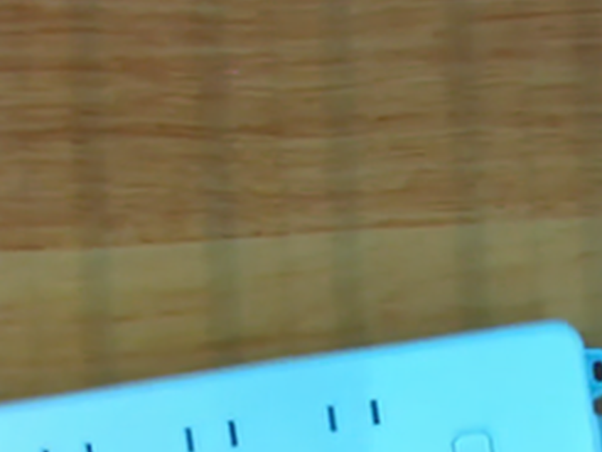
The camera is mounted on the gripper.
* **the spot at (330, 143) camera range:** 35.7 centimetres
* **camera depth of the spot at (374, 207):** 35.3 centimetres
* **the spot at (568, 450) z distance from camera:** 31.4 centimetres
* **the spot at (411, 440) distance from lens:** 32.2 centimetres
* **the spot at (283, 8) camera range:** 36.1 centimetres
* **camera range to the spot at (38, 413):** 34.2 centimetres
